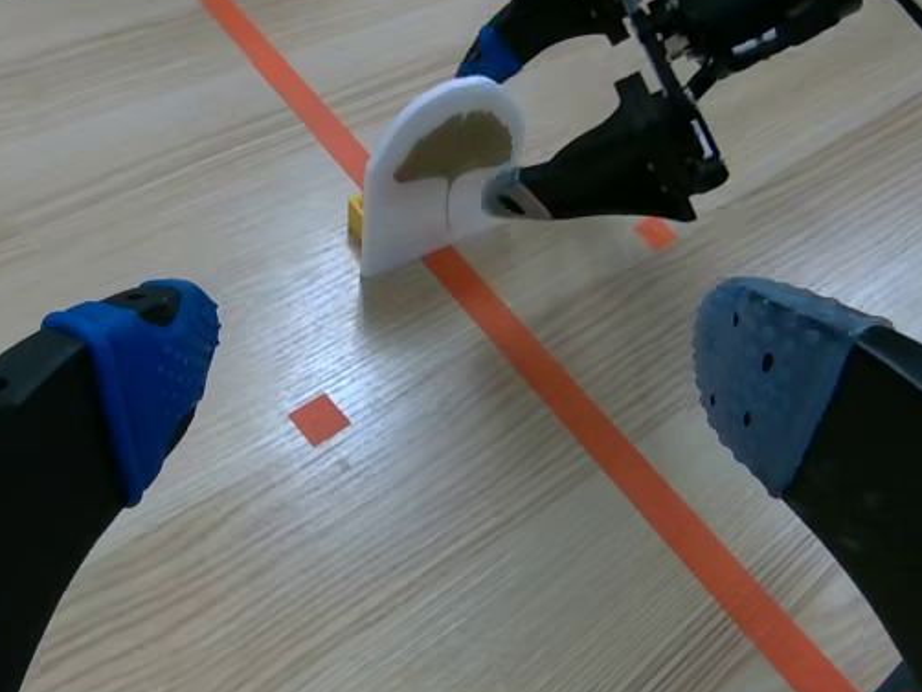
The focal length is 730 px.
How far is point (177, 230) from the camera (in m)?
0.38
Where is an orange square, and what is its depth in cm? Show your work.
Position in the image: (320, 419)
Endpoints: (302, 432), (337, 406)
Size in pixels = sqrt((337 - 302)^2 + (432 - 406)^2) = 44 px
Physical size: about 2.0 cm
Depth = focal length * physical size / size in pixels = 730 * 2.0 / 44 = 33.2 cm
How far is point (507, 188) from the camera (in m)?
0.33
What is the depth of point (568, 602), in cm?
28.4
